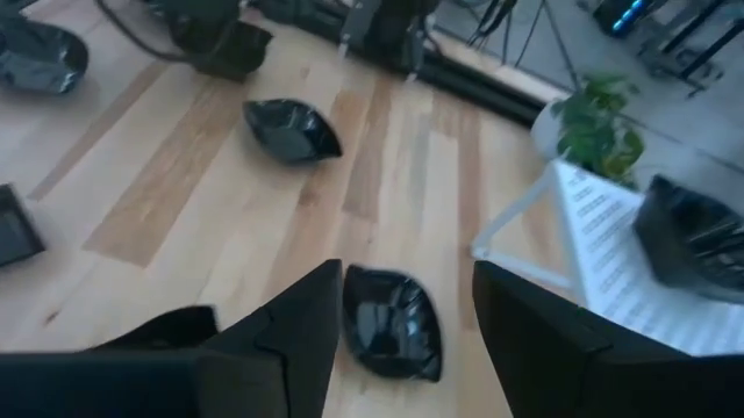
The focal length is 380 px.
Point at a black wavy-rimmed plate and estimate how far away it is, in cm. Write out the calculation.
Location: (393, 322)
Opposite edges: (388, 376), (397, 272)
Span in pixels = sqrt((397 - 388)^2 + (376 - 272)^2) = 104 px
Actual span ≈ 8.4 cm
Depth = focal length * actual span / span in pixels = 380 * 8.4 / 104 = 30.7 cm
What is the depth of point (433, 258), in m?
0.386
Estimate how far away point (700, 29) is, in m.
3.627
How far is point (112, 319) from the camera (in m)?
0.253
